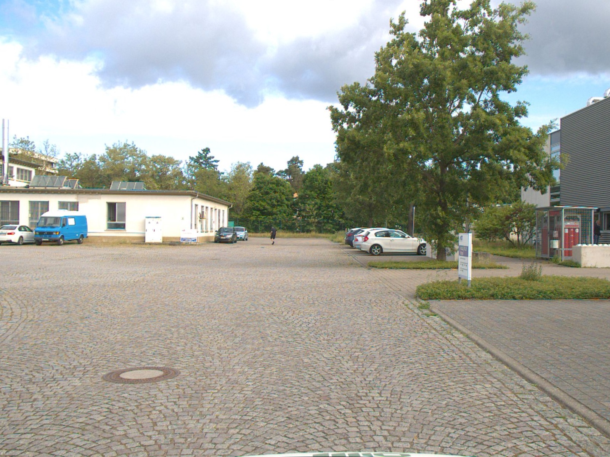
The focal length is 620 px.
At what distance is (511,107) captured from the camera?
22625 millimetres

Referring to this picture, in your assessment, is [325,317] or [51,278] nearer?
[325,317]

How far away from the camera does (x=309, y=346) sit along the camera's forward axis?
25.9 ft

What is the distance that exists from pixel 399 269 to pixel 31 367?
16209mm

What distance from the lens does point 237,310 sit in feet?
37.4

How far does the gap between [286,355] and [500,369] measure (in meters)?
2.55

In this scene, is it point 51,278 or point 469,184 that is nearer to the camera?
point 51,278

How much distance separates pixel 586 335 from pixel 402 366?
3347mm

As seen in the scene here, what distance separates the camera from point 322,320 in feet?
33.4

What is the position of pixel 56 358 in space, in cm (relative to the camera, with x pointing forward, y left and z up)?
(746, 296, -148)

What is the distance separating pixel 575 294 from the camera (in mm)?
12751

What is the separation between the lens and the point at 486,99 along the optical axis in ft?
76.5

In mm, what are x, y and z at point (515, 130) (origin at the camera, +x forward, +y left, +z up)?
(23644, -8203, 3624)

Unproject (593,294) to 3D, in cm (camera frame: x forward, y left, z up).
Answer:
(1298, -618, -134)

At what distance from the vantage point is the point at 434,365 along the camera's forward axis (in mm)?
6754

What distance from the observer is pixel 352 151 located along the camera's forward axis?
2293cm

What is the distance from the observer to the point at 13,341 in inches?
340

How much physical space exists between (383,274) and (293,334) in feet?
37.6

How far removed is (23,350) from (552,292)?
10228 millimetres

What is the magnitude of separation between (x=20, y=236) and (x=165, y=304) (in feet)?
123

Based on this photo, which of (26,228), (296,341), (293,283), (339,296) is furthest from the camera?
(26,228)

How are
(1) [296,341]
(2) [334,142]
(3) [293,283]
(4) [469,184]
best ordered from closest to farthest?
(1) [296,341], (3) [293,283], (4) [469,184], (2) [334,142]
